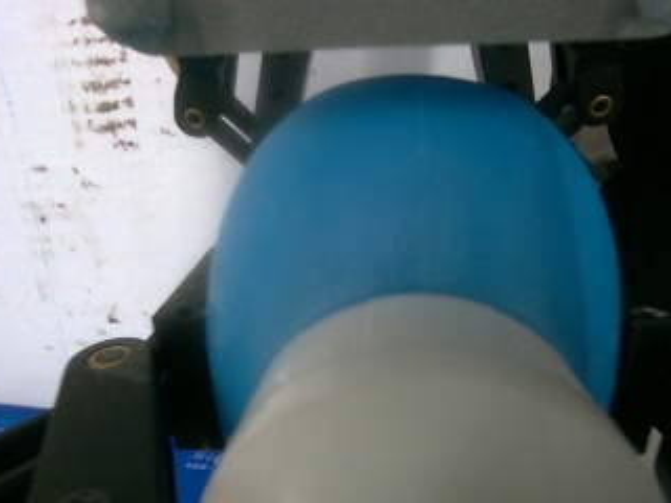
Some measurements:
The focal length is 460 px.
In the comparison between the cap at [428, 418] and the spot at [114, 139], the closer to the camera is the cap at [428, 418].
The estimated depth of the rounded blue shoulder at [418, 210] from the camera is 7.3 centimetres.
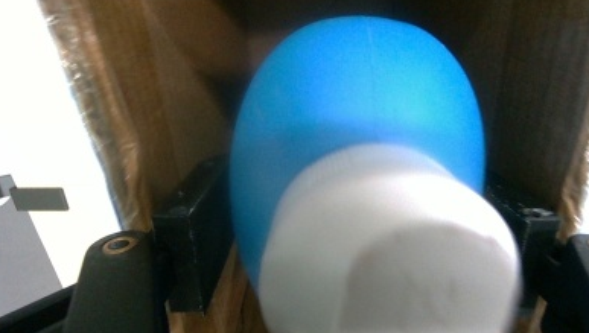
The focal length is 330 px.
The estimated depth of the spot at [191, 152] from the camera is 9.5 centimetres.
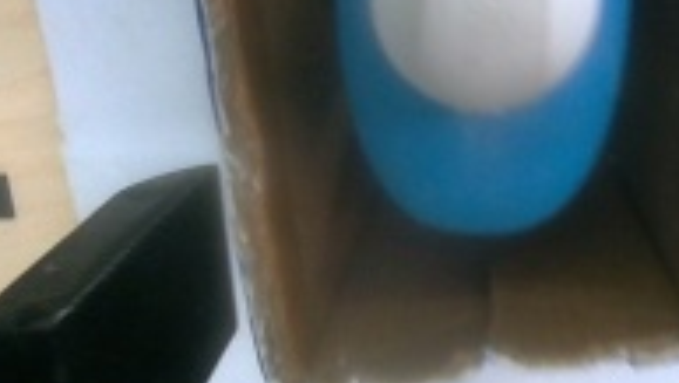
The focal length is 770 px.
The estimated depth of the spot at [413, 272] from the camera is 20.0 centimetres.
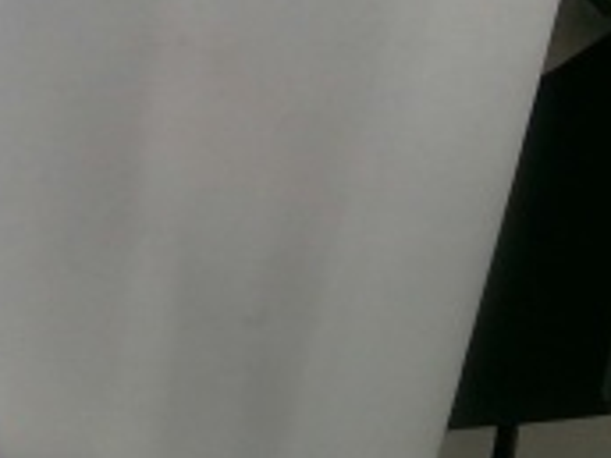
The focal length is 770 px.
The estimated depth of the paper at [111, 147] from the camera is 20.5 centimetres.
